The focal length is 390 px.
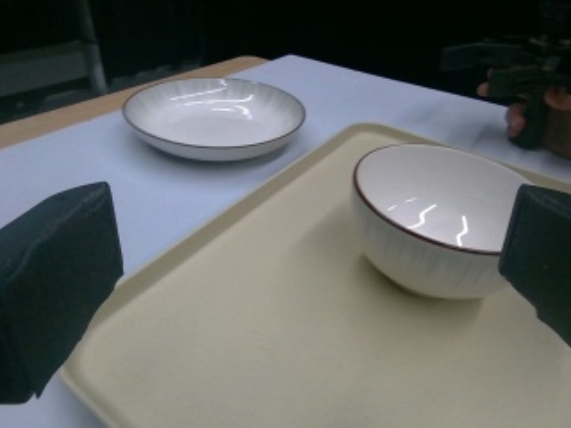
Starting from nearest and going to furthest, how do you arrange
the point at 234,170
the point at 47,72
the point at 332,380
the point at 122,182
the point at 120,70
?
1. the point at 332,380
2. the point at 122,182
3. the point at 234,170
4. the point at 47,72
5. the point at 120,70

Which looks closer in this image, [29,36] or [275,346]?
[275,346]

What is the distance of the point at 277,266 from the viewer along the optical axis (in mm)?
256

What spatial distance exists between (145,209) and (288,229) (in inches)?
4.41

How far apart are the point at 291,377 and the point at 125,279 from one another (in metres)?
0.109

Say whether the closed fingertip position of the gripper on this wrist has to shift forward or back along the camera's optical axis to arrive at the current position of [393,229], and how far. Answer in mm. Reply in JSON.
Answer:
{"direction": "forward", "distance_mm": 94}

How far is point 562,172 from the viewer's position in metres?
0.404

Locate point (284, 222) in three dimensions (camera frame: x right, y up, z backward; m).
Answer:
(-0.001, -0.006, -0.296)

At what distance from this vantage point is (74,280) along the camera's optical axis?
0.068 m

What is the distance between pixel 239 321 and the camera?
0.218 meters

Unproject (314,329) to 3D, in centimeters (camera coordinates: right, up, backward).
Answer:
(1.7, -6.5, -21.9)

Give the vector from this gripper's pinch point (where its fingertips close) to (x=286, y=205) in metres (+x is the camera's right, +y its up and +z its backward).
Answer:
(-0.004, 0.002, -0.205)

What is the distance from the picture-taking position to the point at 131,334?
206 mm

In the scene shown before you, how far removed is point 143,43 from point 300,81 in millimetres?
1850

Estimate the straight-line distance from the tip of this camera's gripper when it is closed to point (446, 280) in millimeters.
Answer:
130

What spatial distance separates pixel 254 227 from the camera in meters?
0.287

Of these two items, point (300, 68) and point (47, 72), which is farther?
point (47, 72)

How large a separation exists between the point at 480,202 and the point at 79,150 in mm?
347

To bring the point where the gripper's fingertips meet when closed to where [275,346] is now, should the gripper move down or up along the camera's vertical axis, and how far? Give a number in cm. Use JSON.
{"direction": "down", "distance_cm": 7.6}

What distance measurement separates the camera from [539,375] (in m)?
0.205

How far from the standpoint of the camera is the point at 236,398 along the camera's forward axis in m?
0.182

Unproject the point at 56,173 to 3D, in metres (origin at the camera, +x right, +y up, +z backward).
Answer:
(-0.198, 0.035, -0.331)

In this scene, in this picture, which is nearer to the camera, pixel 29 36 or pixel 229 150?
pixel 229 150

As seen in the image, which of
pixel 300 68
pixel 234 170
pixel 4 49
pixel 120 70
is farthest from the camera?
pixel 120 70

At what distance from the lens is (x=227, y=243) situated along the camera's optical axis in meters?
0.271

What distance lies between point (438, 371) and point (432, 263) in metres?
0.059

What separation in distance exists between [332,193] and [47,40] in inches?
68.91
